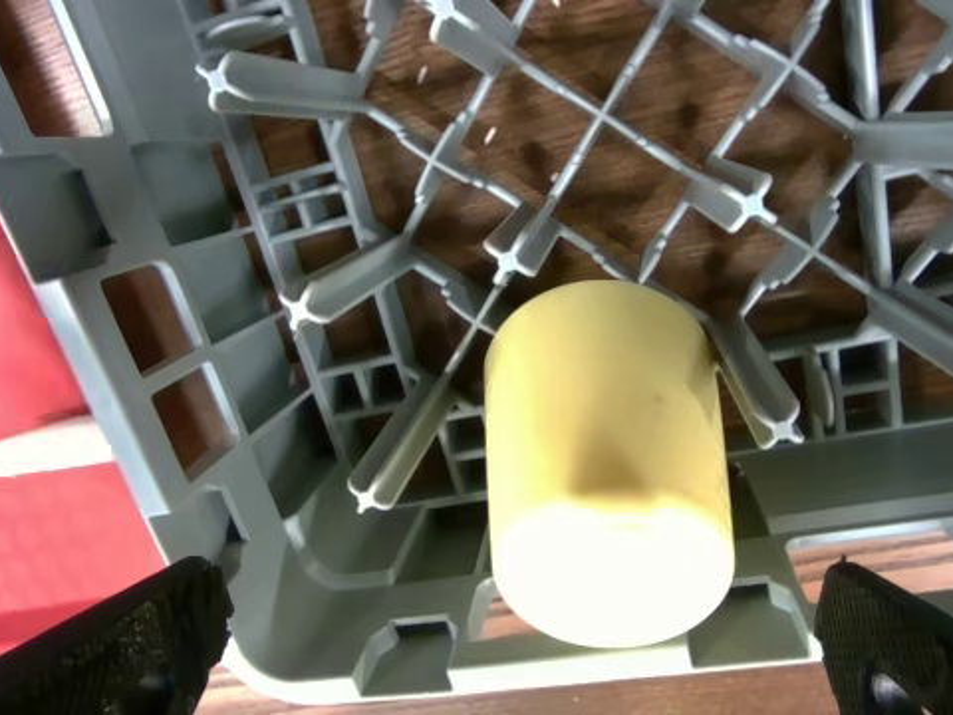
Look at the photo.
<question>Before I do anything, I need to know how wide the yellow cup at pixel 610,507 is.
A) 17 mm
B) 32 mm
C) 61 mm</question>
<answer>C) 61 mm</answer>
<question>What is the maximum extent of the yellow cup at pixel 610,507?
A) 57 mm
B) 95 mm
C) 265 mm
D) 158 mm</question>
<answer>B) 95 mm</answer>
